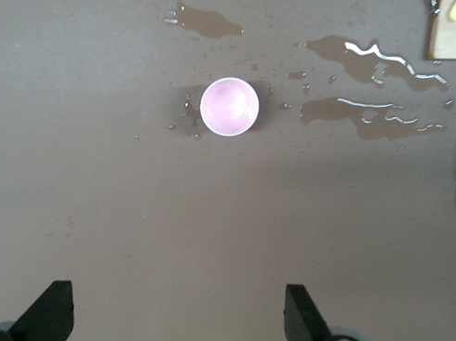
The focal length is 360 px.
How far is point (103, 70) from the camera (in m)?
0.550
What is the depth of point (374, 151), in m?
0.569
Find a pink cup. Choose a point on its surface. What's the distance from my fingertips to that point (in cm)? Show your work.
Where the fingertips would meet: at (180, 303), depth: about 16.4 cm
Pink cup: at (229, 107), depth: about 50.5 cm
Forward = object depth - fingertip depth = 50.5 - 16.4 = 34.1 cm
Right of the fingertips: about 4.7 cm
Down from the fingertips: about -14.7 cm
Distance = sqrt(forward^2 + right^2 + down^2) = sqrt(34.1^2 + 4.7^2 + (-14.7)^2) = 37.4 cm
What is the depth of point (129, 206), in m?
0.603
